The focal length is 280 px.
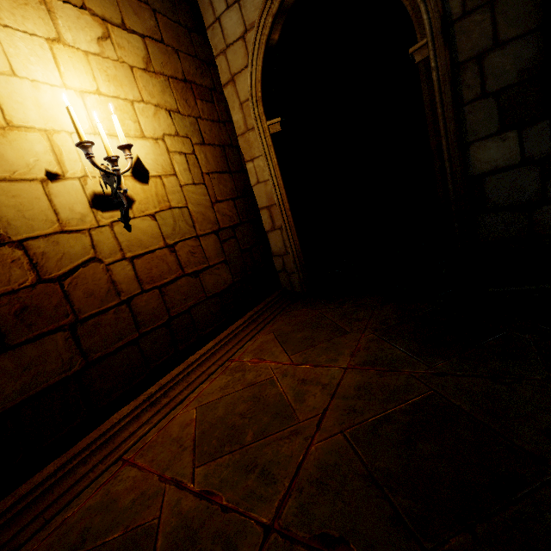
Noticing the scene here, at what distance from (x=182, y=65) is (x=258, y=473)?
164 inches

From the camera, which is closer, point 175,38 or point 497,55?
point 497,55

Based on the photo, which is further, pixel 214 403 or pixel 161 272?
pixel 161 272

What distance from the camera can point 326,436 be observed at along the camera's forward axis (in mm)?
1682

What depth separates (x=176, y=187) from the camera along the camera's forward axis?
9.91 ft

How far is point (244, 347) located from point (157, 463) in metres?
1.48

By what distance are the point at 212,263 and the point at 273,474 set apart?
2294mm

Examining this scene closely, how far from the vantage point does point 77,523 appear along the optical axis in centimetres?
159

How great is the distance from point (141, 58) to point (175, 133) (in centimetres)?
73

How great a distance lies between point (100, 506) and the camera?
1657 millimetres

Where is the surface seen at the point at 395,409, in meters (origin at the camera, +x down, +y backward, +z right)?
(0.84, -1.73, 0.75)

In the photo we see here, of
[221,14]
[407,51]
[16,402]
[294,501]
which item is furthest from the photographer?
[407,51]

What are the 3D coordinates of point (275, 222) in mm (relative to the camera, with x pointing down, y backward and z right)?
(-808, -4203, -7)

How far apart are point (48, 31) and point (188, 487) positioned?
136 inches

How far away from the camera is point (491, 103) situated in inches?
103

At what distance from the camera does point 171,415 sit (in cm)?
234

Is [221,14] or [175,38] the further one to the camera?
[221,14]

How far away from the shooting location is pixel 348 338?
2.72 m

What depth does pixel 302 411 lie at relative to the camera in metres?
1.94

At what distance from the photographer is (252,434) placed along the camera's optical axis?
1.87 meters

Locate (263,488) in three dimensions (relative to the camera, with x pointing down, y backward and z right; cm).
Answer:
(114, -147, -6)

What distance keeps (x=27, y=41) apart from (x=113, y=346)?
2390 millimetres

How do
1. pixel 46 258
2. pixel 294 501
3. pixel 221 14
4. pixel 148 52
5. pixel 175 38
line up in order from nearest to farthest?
pixel 294 501, pixel 46 258, pixel 148 52, pixel 175 38, pixel 221 14
